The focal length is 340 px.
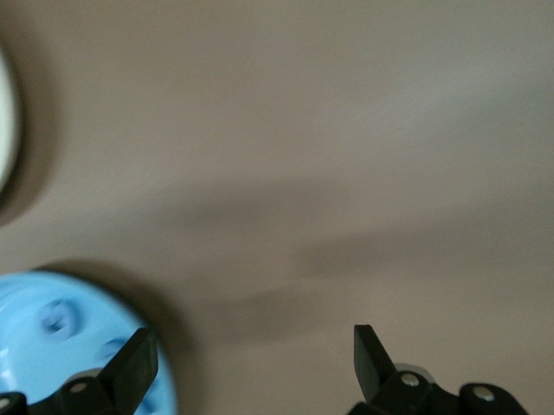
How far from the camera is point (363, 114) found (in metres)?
0.22

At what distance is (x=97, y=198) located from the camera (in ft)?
0.81

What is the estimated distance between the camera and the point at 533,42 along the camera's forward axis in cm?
20.0

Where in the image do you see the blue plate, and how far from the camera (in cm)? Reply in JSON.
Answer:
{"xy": [52, 354], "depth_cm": 27.0}

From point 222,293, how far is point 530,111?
23.5 centimetres

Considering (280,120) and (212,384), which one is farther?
(212,384)

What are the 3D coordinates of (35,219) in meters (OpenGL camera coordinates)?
(-0.187, -0.008, -0.255)

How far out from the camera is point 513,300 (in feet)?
0.73

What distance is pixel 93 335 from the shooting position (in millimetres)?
263

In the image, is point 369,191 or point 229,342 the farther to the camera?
point 229,342

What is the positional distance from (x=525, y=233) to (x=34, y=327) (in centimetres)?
37.1

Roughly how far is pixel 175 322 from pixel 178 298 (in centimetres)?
1.9

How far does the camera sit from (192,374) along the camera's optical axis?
258 millimetres

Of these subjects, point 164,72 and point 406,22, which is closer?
point 406,22

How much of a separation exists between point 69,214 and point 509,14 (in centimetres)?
32.4

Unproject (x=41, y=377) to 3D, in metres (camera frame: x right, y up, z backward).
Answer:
(-0.197, -0.140, -0.274)

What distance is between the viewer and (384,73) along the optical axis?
0.695 feet

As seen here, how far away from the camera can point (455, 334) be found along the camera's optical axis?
0.23m
